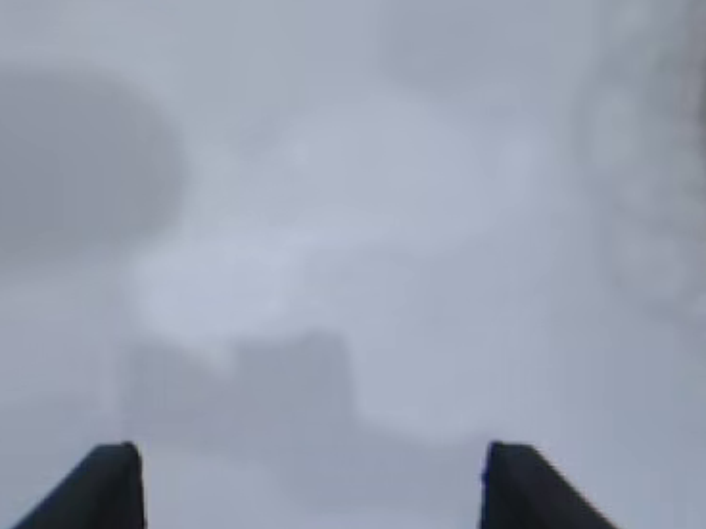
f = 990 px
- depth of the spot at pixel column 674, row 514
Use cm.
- Maybe 23.0 cm.
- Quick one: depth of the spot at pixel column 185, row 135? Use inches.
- I'd say 8.0 in.
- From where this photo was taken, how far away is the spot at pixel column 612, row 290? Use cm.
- Estimated at 22.5 cm.
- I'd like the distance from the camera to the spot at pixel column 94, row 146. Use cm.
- Roughly 20.0 cm from the viewpoint.
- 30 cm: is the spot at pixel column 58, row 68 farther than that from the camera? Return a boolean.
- False
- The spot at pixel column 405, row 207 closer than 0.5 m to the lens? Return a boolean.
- True
